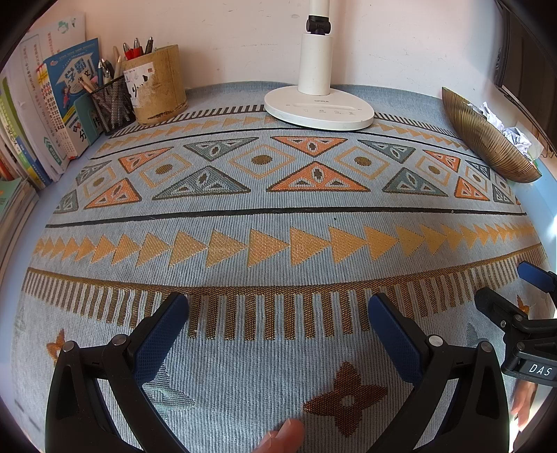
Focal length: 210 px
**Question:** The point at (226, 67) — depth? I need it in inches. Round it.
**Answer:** 11in

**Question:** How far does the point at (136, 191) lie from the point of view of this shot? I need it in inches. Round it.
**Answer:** 7in

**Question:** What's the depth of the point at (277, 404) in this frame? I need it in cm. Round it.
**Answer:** 8cm

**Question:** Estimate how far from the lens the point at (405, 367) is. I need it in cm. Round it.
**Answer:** 6cm

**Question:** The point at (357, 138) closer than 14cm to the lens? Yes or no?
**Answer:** No

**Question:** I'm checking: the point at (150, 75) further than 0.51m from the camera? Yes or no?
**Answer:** No

